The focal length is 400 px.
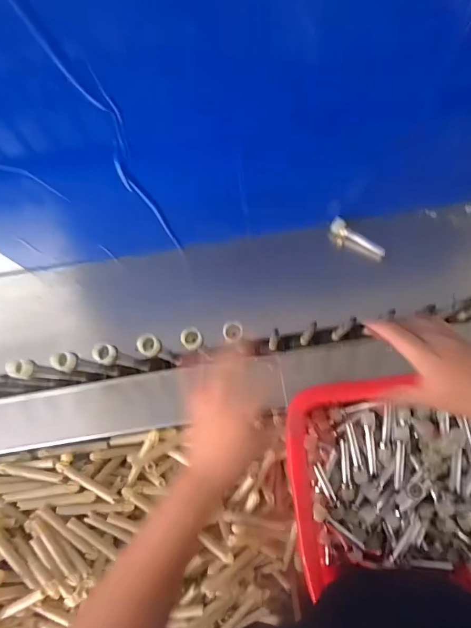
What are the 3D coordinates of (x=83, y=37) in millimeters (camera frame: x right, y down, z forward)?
(-219, -395, 651)

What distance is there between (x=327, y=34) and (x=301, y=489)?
0.80 meters

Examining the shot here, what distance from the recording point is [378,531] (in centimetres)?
58.1

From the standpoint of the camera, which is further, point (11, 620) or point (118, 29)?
point (118, 29)

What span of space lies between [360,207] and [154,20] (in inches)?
20.06

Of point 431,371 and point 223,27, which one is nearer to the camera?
point 431,371

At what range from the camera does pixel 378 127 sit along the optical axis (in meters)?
0.85

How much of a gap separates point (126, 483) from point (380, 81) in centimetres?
86.4

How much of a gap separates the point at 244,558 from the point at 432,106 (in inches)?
35.30

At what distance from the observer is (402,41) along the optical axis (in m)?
0.76

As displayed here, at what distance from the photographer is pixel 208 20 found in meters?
0.74

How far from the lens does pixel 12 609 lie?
50.0 centimetres

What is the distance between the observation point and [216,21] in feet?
2.45

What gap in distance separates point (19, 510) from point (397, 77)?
1.00 metres

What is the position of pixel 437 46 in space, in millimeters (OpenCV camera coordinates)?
(362, -463, 750)

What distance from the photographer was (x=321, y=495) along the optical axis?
602mm

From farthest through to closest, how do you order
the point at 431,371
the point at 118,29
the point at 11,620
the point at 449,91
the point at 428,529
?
the point at 449,91
the point at 118,29
the point at 428,529
the point at 11,620
the point at 431,371

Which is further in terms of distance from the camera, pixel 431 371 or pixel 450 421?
pixel 450 421

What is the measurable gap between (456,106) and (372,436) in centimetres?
63.6

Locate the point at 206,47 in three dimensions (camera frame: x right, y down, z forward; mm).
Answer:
(-46, -456, 765)

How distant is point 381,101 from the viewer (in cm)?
82.5

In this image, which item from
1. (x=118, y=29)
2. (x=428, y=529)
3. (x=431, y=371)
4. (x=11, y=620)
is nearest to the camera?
(x=431, y=371)

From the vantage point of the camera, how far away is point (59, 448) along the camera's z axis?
621 mm
